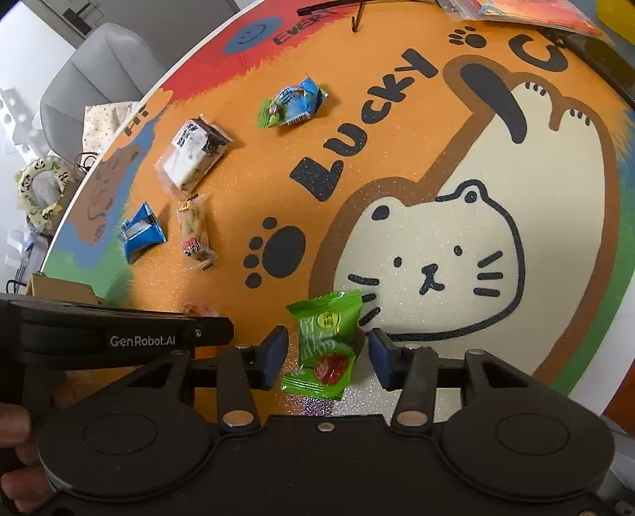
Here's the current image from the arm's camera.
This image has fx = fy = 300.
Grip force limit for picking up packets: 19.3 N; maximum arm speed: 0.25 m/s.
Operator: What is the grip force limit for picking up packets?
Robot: 19.3 N
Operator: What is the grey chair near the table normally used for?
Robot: It is normally used for sitting on.
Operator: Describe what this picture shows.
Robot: A black gripper is held over a round table painted with a white cat and paw prints on orange, with several small wrapped snacks scattered on top.
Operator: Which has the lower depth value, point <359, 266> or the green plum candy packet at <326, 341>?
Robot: green plum candy packet at <326, 341>
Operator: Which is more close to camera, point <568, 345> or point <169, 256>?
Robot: point <568, 345>
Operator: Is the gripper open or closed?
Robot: The gripper is open, with a gap between its two jaws.
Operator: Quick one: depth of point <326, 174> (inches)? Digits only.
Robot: 8.1
